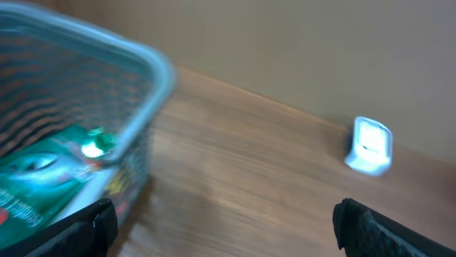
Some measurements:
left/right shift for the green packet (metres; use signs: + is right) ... -0.295
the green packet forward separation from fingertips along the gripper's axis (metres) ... 0.229
